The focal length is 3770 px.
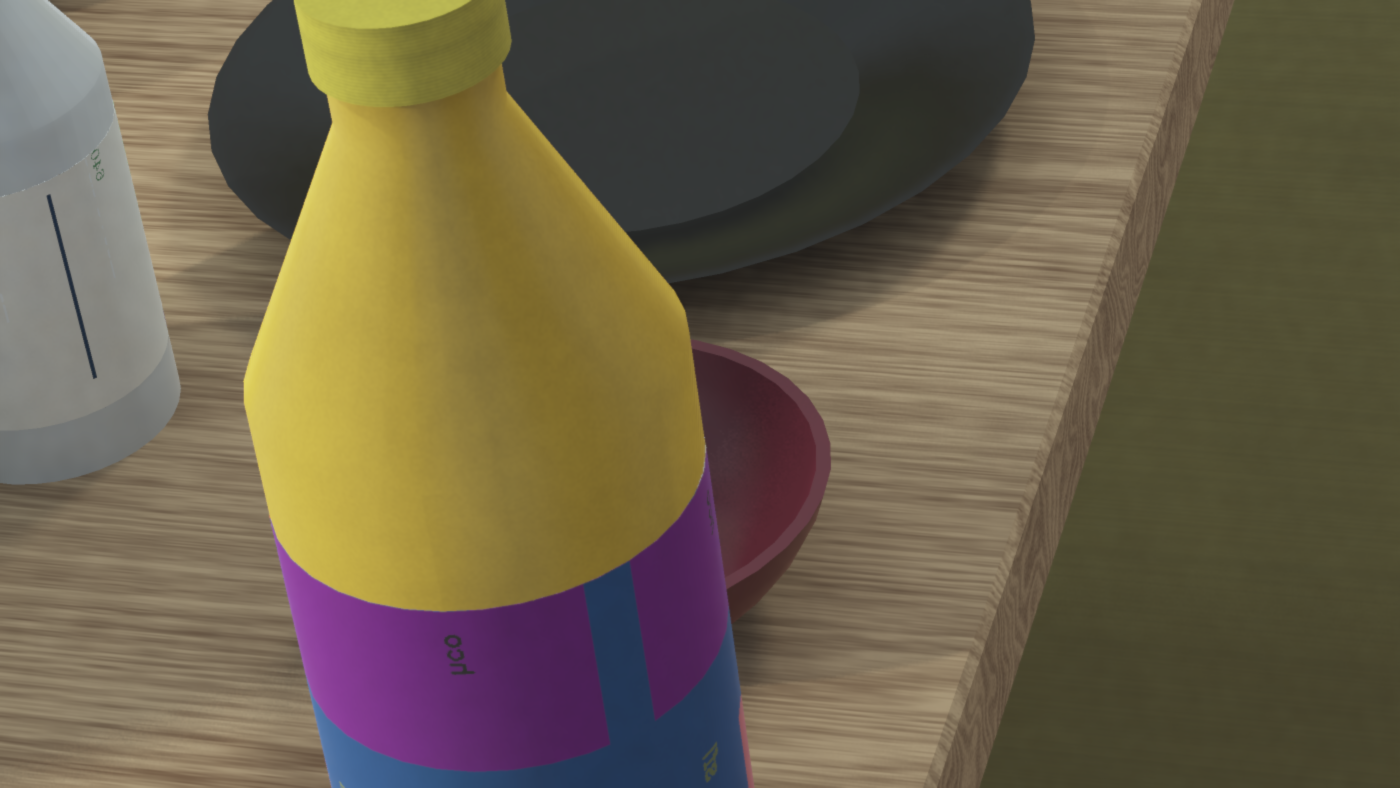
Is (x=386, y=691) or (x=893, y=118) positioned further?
(x=893, y=118)

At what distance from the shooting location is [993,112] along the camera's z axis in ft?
2.901

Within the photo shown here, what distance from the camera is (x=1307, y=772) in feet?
5.324

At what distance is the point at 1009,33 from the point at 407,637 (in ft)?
1.255

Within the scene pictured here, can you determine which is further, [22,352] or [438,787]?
[22,352]

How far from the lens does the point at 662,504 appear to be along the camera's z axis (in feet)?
1.885

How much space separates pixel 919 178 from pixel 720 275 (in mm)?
51

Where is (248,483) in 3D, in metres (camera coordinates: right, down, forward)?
(-0.099, 0.020, 0.828)

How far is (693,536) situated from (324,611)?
0.191 feet

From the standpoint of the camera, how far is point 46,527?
2.700 ft

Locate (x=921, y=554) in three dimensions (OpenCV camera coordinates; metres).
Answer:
(0.046, 0.033, 0.780)

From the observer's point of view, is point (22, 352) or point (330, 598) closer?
point (330, 598)

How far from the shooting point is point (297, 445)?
0.563 metres

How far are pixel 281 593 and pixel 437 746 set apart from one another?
21.5 centimetres

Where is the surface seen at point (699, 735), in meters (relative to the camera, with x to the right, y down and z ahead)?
(0.000, 0.055, 0.602)

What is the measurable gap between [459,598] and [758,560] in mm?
175

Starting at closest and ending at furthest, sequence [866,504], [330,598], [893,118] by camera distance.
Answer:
[330,598] → [866,504] → [893,118]

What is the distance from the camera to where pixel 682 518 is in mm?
581

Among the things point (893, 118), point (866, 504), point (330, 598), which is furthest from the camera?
point (893, 118)

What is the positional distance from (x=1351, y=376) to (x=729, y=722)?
3.014ft

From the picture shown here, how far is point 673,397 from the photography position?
1.873 feet

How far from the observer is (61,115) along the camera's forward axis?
79.3 centimetres

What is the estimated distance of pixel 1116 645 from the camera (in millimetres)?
1610
